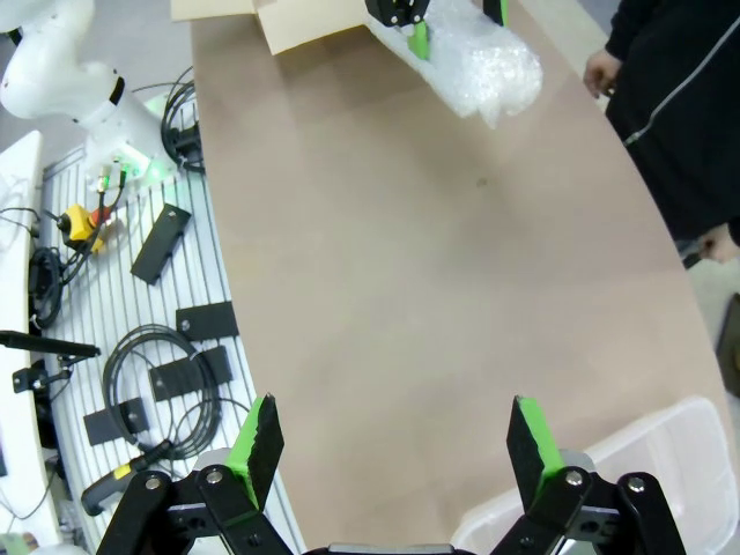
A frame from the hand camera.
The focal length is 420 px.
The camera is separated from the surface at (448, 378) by 18.5 inches.
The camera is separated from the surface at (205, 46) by 25.4 inches.
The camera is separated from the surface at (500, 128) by 21.3 inches.
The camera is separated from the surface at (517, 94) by 11.1 inches.
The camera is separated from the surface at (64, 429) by 25.2 inches.
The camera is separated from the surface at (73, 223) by 26.1 inches.
